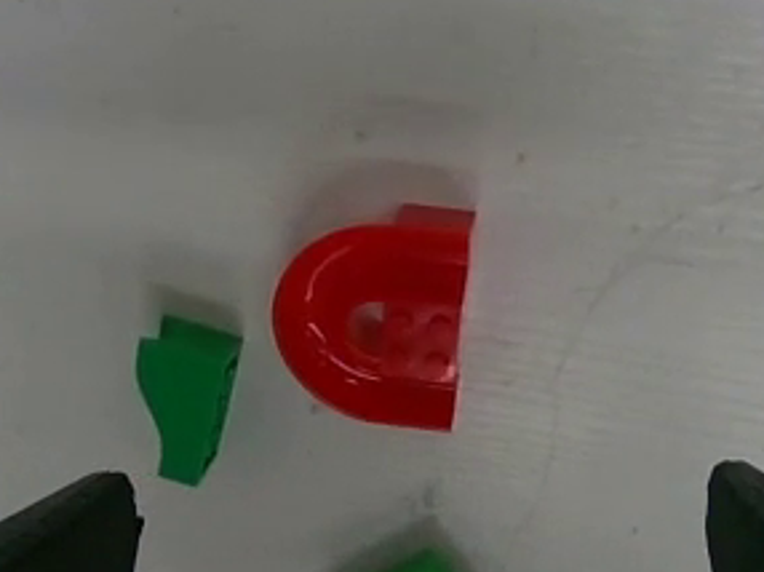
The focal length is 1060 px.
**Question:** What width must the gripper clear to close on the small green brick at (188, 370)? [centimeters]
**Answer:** 1.8 cm

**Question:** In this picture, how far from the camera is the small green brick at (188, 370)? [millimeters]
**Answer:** 225 mm

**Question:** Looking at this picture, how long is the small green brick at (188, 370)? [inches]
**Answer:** 1.3 in

